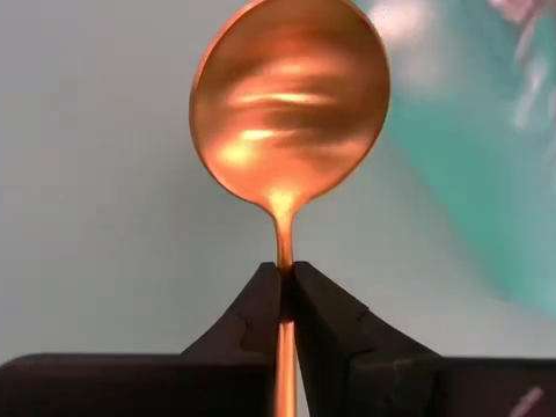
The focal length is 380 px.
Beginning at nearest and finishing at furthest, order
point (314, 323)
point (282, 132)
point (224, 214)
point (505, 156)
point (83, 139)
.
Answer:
point (314, 323) → point (282, 132) → point (83, 139) → point (224, 214) → point (505, 156)

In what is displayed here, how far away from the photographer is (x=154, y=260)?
0.140m

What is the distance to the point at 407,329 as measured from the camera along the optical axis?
18.3 cm

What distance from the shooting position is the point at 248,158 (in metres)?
0.104

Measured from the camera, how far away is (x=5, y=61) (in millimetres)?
120

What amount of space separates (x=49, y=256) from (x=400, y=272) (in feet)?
0.491

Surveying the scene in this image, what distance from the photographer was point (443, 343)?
7.56 inches

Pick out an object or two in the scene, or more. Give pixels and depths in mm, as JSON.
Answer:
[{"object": "gold-copper spoon", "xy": [291, 99], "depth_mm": 105}]

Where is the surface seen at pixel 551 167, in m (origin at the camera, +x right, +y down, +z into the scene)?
(0.148, -0.022, 0.214)

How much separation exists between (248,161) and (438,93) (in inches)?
5.05

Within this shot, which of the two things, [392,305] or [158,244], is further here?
[392,305]

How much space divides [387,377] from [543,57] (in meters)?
0.234

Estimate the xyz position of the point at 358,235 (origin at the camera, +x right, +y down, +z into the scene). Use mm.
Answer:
(36, 12, 173)

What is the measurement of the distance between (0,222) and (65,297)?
0.034m

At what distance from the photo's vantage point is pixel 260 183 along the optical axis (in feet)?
0.342

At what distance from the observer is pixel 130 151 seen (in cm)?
13.6

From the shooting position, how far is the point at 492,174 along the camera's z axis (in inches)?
7.92

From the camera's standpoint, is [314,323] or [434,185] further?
[434,185]
